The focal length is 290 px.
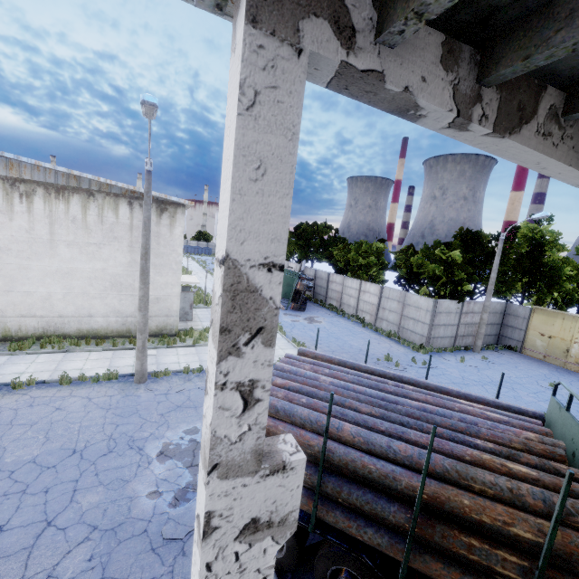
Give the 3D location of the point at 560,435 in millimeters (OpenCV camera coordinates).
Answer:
(5107, 2754, 5457)

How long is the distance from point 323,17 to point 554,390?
778 centimetres

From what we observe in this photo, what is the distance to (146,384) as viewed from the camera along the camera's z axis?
475 inches

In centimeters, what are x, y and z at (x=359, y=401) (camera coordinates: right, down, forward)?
(141, 224, 581)

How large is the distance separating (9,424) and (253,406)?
11.4 metres

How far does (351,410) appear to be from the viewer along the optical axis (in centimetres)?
552

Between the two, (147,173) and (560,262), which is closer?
(147,173)

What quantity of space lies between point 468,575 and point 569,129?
19.0 ft

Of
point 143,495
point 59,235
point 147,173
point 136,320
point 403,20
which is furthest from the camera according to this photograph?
point 136,320

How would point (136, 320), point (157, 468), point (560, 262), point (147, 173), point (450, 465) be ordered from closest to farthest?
1. point (450, 465)
2. point (157, 468)
3. point (147, 173)
4. point (136, 320)
5. point (560, 262)

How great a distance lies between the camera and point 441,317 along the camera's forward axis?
21172 millimetres

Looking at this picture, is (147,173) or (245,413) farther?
(147,173)

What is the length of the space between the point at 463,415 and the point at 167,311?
15961mm

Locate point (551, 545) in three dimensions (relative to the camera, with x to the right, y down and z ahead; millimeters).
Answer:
(3193, 3127, 3529)

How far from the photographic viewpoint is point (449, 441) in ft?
15.3

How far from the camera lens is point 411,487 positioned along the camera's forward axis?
424 cm

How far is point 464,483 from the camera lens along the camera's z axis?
410cm

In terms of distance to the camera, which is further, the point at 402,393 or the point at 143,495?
the point at 143,495

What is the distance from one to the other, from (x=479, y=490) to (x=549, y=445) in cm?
199

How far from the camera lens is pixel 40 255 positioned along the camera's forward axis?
47.2 feet

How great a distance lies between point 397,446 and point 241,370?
12.6 feet

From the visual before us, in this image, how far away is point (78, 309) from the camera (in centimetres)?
1548

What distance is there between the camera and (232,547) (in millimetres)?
2121
